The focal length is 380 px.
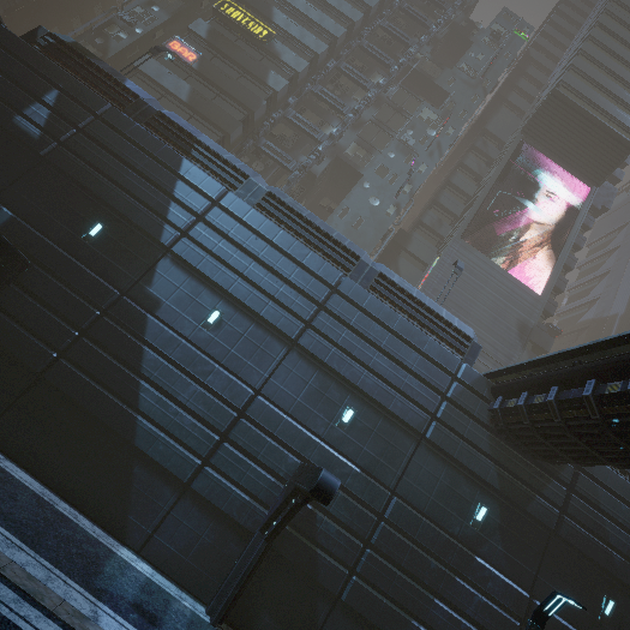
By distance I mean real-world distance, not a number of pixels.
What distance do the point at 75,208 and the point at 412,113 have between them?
3334 cm

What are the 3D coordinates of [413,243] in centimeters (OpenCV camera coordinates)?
(878, -640, 3437)

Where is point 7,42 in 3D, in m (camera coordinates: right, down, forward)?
(-12.69, -11.24, 15.98)

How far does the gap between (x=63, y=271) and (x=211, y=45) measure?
26640mm

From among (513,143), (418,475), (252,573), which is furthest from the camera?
(513,143)

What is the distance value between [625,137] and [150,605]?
48.2 meters

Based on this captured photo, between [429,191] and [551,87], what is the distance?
697 inches

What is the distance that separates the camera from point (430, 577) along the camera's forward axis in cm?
1281

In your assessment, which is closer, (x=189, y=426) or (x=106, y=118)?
(x=189, y=426)

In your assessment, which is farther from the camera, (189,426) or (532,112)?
(532,112)

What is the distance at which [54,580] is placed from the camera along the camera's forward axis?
7749mm

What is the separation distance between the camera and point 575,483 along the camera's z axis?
15019mm

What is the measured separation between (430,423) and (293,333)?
6.34 metres

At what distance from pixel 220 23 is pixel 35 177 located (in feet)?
85.2

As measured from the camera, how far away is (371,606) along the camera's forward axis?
12.2 meters

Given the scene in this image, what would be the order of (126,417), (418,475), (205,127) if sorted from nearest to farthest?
(126,417) → (418,475) → (205,127)

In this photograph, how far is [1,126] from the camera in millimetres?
14800

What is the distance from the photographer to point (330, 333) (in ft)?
48.8

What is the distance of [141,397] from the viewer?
12733 mm

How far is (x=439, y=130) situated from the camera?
3739 cm

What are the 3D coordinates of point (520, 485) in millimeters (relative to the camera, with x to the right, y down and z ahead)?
(7777, 6469, 14493)

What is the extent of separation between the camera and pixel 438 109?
38228 millimetres

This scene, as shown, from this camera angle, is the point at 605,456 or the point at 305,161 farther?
the point at 305,161
